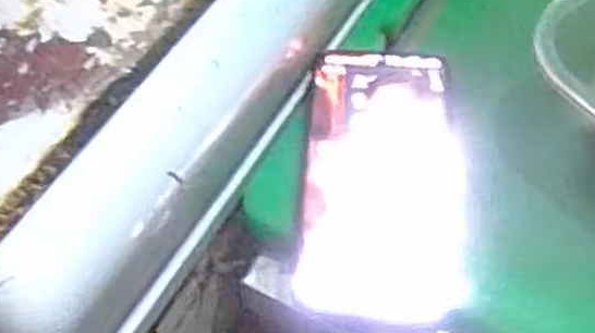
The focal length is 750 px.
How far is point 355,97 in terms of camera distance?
1.389ft

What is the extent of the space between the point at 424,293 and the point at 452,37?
17.7 centimetres

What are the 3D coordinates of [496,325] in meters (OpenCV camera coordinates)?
(0.097, 0.078, 0.370)

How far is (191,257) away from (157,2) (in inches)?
5.21

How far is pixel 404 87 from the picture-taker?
0.424 meters

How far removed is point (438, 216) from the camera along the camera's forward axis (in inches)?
15.48

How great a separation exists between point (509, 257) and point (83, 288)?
8.14 inches

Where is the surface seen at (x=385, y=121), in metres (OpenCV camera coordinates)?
(0.048, -0.025, 0.415)

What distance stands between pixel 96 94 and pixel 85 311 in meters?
0.101

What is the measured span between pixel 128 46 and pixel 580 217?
9.58 inches

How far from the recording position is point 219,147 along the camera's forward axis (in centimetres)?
37.1

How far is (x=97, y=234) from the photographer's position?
0.319 metres

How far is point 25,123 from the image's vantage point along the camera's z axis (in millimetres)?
342

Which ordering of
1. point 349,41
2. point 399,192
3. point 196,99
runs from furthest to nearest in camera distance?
point 349,41, point 399,192, point 196,99

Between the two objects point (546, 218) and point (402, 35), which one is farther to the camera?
point (402, 35)

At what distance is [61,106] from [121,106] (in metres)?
0.029

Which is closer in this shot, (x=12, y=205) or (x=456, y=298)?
(x=12, y=205)

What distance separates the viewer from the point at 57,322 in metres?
0.306

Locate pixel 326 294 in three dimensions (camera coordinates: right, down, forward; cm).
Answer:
(1.5, 6.5, 38.3)

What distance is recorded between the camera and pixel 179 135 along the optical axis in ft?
1.159

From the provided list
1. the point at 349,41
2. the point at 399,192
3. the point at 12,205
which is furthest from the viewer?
the point at 349,41

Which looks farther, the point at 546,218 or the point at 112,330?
the point at 546,218

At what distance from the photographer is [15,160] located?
329 mm
